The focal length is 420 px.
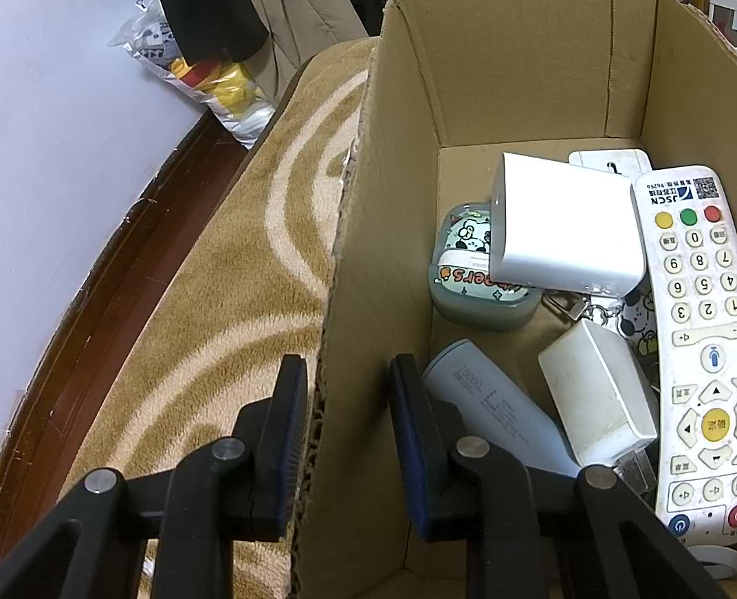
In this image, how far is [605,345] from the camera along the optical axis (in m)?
0.129

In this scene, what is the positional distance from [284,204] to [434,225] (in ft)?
0.412

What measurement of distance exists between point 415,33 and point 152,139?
3.157 ft

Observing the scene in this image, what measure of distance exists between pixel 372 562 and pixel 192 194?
43.79 inches

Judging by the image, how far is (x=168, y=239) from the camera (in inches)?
39.16

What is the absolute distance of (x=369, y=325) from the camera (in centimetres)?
11.2

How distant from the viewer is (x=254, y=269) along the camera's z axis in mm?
263

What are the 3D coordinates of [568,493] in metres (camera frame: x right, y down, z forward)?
(0.038, 0.038, 0.069)

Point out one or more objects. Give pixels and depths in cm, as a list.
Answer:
- grey-green cartoon-printed case (473, 267): 17.5 cm
- open brown corrugated cardboard box (524, 71): 18.9 cm
- pale blue cylindrical power bank (497, 415): 14.2 cm
- off-white plug adapter (600, 395): 12.0 cm
- white cube-shaped charger (566, 230): 14.1 cm

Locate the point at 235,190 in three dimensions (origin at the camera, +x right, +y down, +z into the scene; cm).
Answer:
(-10.7, -8.7, 32.2)

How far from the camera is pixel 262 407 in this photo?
0.303 ft

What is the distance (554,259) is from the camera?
140mm

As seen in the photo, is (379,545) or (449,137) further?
(449,137)

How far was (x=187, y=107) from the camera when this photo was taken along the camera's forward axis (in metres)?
0.967

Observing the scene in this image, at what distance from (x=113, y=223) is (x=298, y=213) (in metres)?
0.845

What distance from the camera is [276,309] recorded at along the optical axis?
240mm

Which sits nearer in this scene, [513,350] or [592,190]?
[592,190]

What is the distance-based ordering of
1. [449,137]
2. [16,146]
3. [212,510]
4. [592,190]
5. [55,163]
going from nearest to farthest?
1. [212,510]
2. [592,190]
3. [449,137]
4. [16,146]
5. [55,163]
